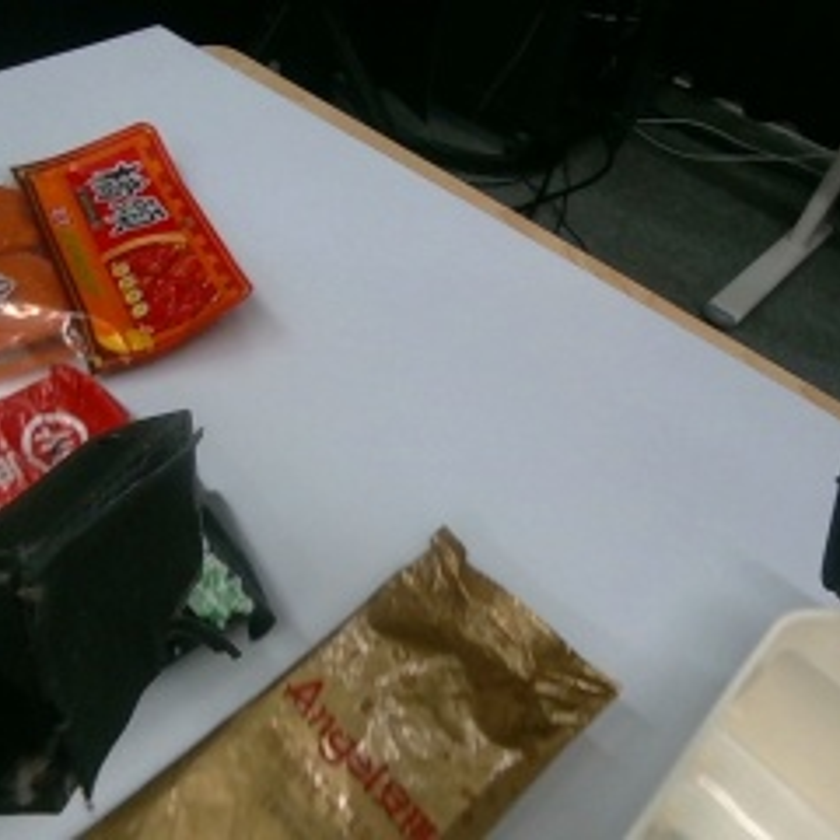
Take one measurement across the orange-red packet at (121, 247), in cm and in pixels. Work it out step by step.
Real size ≈ 8.4 cm
Edges: (63, 271), (202, 214)
Apparent size = √((202 − 63)² + (271 − 214)²) = 150 px
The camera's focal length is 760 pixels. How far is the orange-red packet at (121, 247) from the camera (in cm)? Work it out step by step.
Distance from the camera = focal length × real size / apparent size = 760 × 8.4 / 150 = 42.6 cm
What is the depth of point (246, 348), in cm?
39.5
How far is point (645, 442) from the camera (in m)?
0.390
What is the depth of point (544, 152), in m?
1.747
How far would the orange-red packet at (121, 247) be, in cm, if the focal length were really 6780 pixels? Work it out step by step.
Distance from the camera = focal length × real size / apparent size = 6780 × 8.4 / 150 = 379.7 cm
